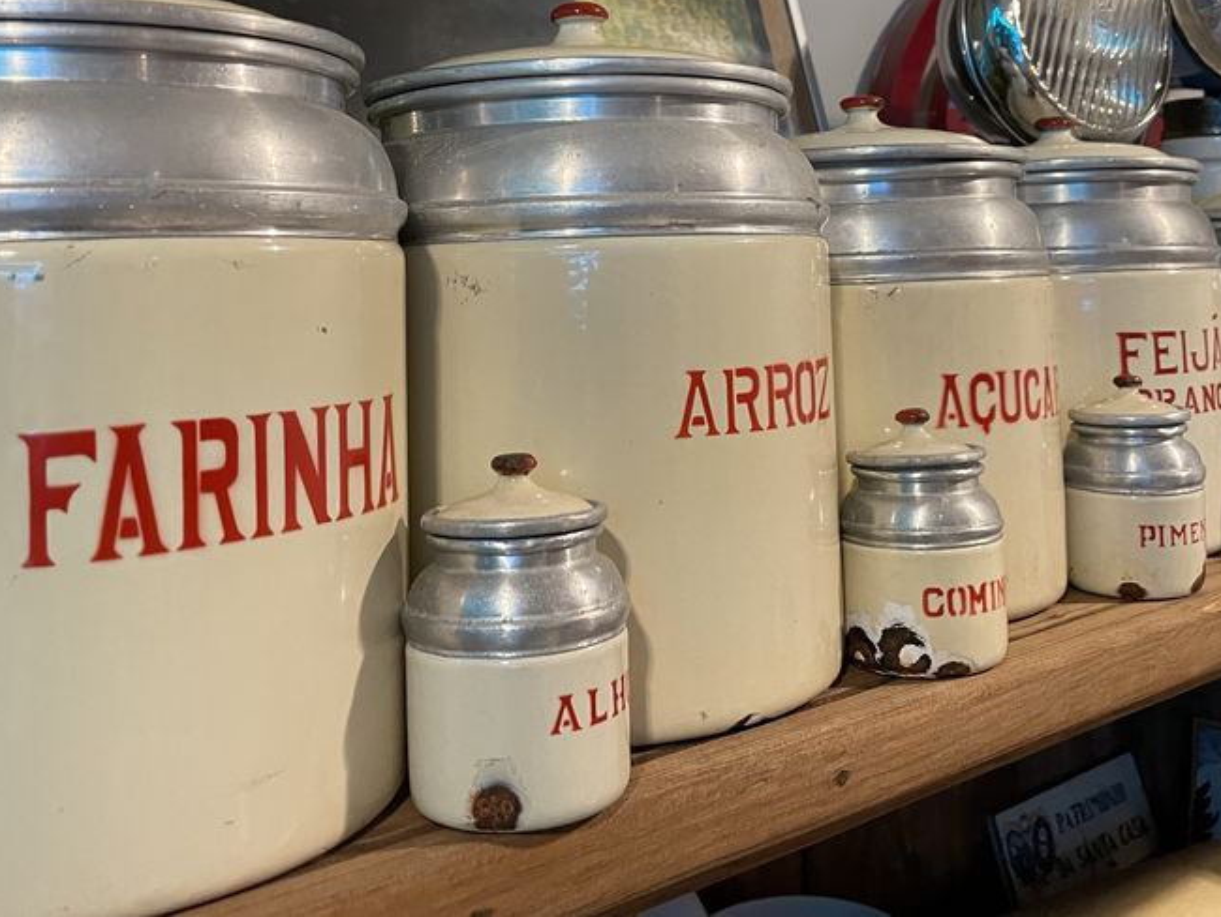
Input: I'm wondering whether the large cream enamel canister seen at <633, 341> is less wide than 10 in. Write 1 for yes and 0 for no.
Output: 1
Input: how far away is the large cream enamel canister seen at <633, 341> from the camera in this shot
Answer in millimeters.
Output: Maybe 610 mm.
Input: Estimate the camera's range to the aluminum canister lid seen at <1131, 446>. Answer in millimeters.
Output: About 788 mm.
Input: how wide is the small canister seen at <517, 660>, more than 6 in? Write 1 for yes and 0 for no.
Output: 0
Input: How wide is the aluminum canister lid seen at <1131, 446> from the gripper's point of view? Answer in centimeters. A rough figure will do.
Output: 6 cm or so.
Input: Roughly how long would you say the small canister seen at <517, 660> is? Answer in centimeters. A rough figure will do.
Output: It's 12 cm long.
